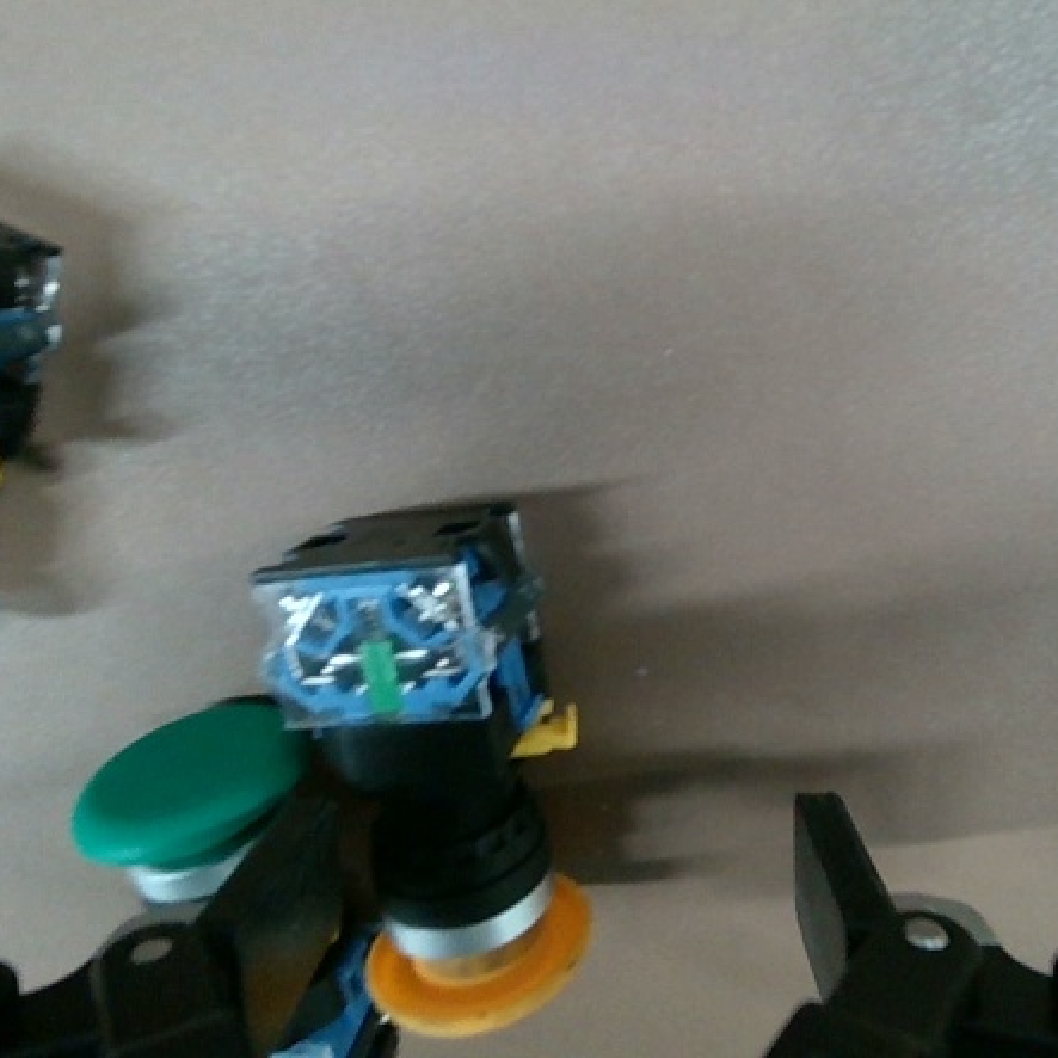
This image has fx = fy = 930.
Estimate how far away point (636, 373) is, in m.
0.144
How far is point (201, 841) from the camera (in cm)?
14.2
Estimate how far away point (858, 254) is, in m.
0.134
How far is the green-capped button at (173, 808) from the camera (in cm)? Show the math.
Physical size ≈ 3.5 cm
Edge pixels: (124, 871), (261, 699)
Apparent size = √((261 - 124)² + (871 - 699)²) = 220 px
Distance = focal length × physical size / apparent size = 930 × 3.5 / 220 = 14.8 cm
